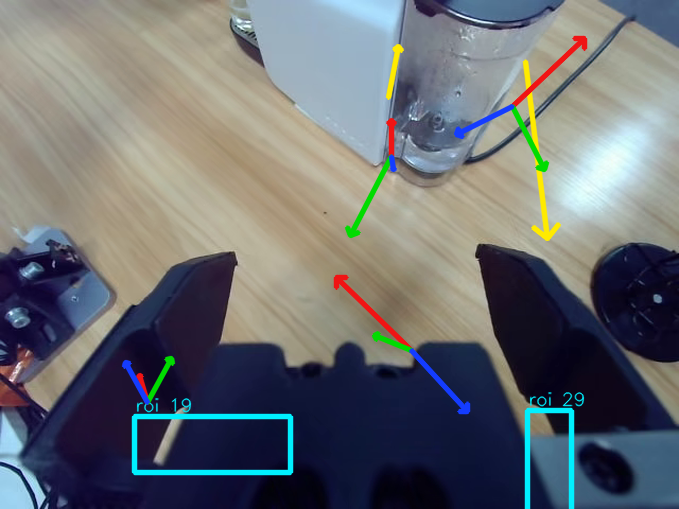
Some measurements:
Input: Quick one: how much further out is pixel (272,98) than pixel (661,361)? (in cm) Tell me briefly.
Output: The additional distance from the camera to pixel (272,98), beyond pixel (661,361), is 10 centimeters.
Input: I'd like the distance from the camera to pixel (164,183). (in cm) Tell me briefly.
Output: The z-distance from the camera to pixel (164,183) is 33 centimeters.
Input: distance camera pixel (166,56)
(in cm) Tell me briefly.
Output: Looking through the camera, pixel (166,56) is about 39 centimeters away.
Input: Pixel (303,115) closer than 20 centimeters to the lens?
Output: Nope
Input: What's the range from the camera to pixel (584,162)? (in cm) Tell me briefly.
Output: The depth of pixel (584,162) is 33 centimeters.
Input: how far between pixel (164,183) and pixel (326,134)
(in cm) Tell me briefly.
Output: The distance separating pixel (164,183) and pixel (326,134) is roughly 18 centimeters.
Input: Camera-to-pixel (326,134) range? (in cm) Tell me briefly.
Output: The z-distance from the camera to pixel (326,134) is 35 centimeters.
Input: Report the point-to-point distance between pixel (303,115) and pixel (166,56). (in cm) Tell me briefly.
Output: Measured point to point, pixel (303,115) and pixel (166,56) are 20 centimeters apart.
